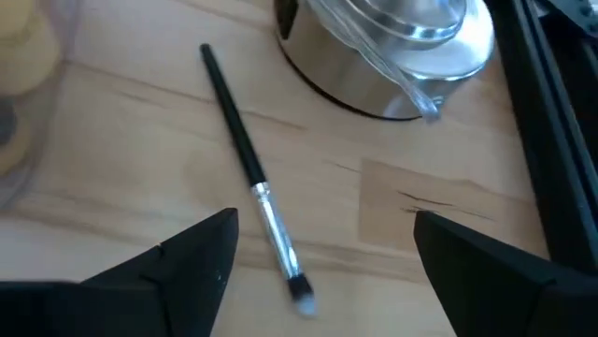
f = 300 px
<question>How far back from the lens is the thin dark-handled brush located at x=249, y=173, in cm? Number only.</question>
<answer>13.2</answer>
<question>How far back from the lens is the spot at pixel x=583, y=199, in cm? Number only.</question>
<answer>15.5</answer>
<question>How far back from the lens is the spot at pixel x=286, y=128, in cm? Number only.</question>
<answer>15.0</answer>
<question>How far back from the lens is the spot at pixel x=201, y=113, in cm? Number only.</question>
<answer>14.3</answer>
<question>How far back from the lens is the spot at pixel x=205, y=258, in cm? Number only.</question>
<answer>7.8</answer>
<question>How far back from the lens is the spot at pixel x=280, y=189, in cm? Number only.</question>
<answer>13.5</answer>
